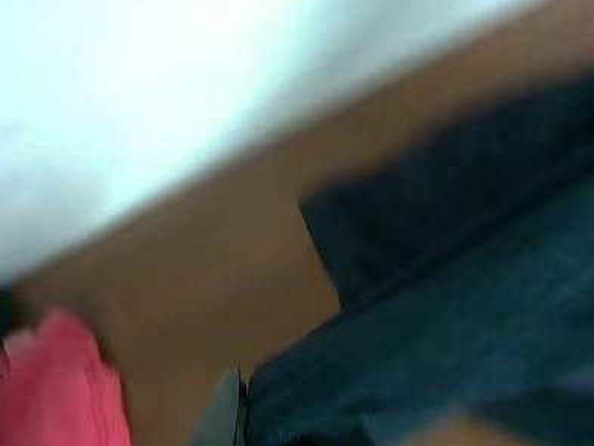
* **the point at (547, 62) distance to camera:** 473 mm
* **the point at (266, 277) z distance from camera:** 468 mm
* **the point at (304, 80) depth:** 503 mm
